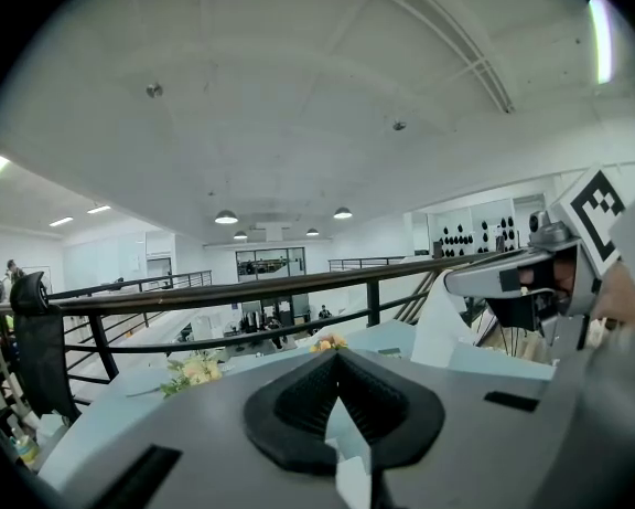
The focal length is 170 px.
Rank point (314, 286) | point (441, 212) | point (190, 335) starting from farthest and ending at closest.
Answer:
point (190, 335)
point (441, 212)
point (314, 286)

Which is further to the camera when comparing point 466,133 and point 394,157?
point 394,157

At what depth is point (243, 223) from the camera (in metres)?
5.913

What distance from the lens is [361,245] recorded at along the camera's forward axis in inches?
225.14

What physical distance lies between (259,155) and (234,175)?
89.9cm

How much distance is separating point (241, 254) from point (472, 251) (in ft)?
23.927

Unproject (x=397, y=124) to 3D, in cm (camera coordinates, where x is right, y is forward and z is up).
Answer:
(104.5, 181.5, 180.7)

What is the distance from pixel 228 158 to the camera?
122.46 inches

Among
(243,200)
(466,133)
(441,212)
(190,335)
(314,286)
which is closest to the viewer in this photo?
(314,286)

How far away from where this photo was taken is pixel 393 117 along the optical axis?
237.0 cm

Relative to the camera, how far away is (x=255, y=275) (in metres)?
6.086

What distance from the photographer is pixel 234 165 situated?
3361 mm

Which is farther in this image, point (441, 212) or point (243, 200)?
point (243, 200)

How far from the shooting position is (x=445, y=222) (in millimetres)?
3866

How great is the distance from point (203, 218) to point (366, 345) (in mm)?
6079

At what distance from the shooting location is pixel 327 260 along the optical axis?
695.2 cm

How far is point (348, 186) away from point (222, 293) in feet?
16.548

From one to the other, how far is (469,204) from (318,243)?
5360mm

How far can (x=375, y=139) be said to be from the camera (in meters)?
3.002

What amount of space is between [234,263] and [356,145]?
5649 mm

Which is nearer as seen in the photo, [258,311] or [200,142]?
[200,142]

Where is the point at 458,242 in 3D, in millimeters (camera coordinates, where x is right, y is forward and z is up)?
(3702, 3553, 371)

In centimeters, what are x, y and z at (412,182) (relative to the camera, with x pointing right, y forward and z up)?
(211.2, 326.5, 165.3)
